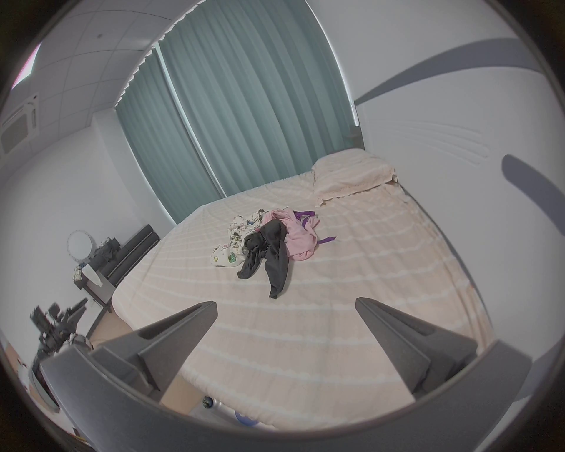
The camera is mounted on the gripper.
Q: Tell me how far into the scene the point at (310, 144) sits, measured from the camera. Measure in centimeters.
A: Approx. 147.3 centimeters
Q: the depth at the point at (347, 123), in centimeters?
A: Approx. 127.5 centimeters
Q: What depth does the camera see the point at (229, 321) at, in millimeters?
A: Approx. 385 millimeters
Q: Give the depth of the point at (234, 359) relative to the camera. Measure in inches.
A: Approx. 11.2 inches
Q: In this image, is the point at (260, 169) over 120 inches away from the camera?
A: No
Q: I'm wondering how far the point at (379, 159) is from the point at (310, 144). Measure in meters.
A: Approx. 0.972 meters
